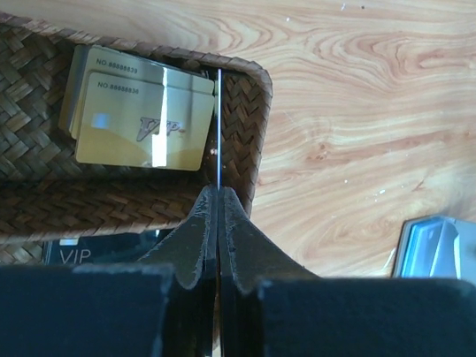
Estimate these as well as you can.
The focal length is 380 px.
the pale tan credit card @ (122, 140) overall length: 83 millimetres
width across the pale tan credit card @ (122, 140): 53 millimetres
